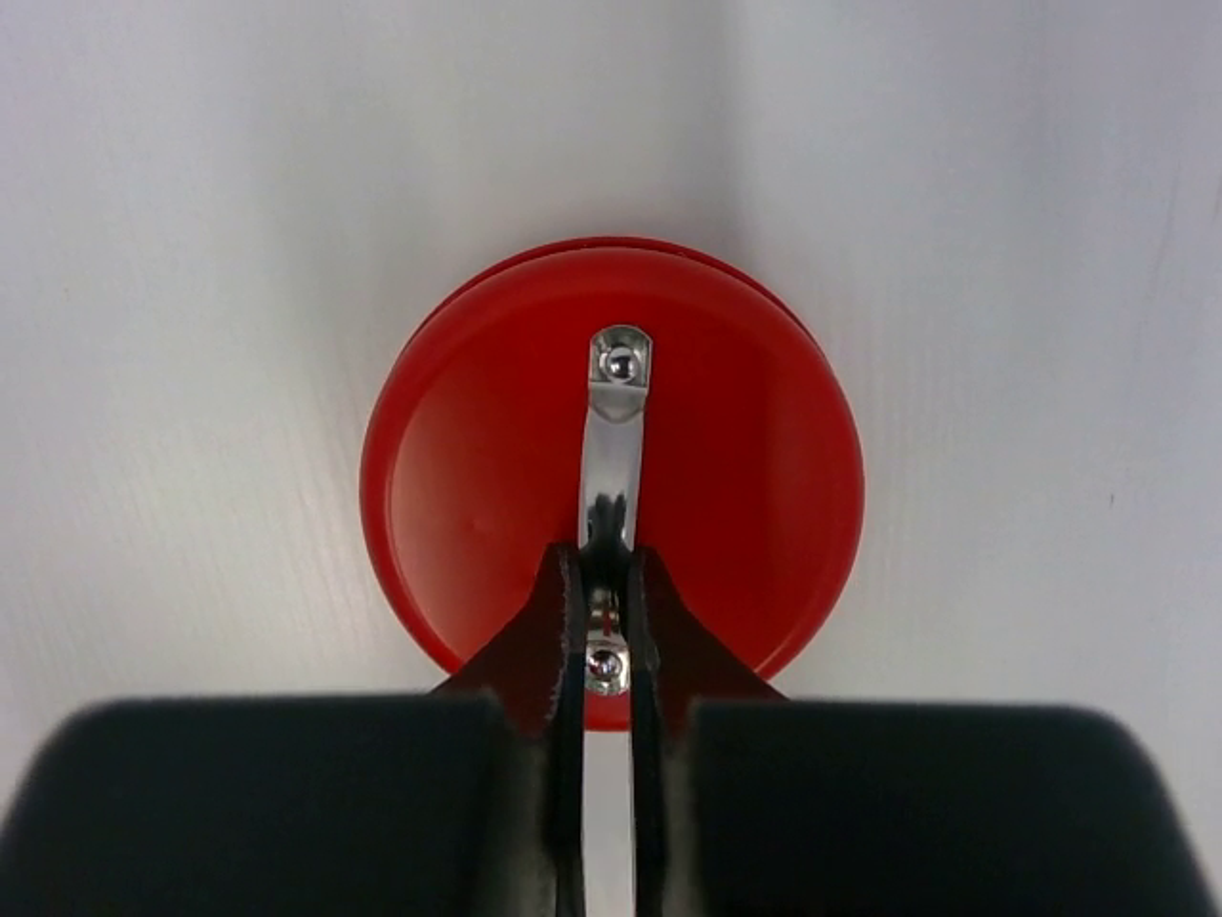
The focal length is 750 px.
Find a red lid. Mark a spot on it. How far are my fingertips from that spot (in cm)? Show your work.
Where the fingertips would meet: at (609, 564), depth ≈ 14.9 cm
Red lid: at (753, 495), depth ≈ 14.6 cm
Ahead = object depth - fingertip depth = 14.6 - 14.9 = -0.3 cm
Right of the fingertips ≈ 2.8 cm
Down from the fingertips ≈ -1.4 cm
Straight-line distance = √(ahead² + right² + down²) = √((-0.3)² + 2.8² + (-1.4)²) = 3.1 cm
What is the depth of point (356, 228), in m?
0.16
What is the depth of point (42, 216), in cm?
15.4
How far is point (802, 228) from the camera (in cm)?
15.7
